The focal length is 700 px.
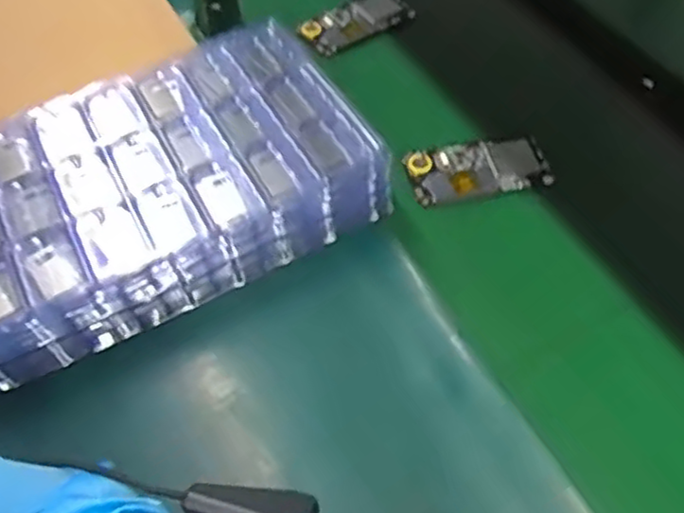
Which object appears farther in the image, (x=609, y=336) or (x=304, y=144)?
(x=609, y=336)

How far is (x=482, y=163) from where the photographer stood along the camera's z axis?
637 mm

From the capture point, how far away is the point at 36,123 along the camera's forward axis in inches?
23.39

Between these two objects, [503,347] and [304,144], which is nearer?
[304,144]

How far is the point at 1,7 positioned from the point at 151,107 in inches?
25.89

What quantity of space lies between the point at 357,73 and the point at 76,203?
13.93 inches

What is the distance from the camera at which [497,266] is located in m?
0.612

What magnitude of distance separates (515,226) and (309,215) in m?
0.189

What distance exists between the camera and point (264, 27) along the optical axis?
0.635 meters

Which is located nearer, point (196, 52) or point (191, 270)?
point (191, 270)

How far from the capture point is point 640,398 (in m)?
0.614

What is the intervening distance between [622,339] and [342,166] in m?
0.288

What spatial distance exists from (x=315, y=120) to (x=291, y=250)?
106 mm

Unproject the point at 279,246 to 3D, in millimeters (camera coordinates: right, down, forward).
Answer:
(-49, -8, 549)

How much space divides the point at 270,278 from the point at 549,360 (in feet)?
0.842

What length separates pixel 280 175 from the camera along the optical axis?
21.52 inches

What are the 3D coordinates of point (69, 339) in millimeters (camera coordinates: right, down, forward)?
(-198, 60, 503)

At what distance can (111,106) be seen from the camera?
0.594 meters

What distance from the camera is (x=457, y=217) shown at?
0.613 m

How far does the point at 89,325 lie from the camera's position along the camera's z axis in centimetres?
50.3

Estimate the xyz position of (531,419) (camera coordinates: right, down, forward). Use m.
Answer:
(0.170, 0.146, 0.639)
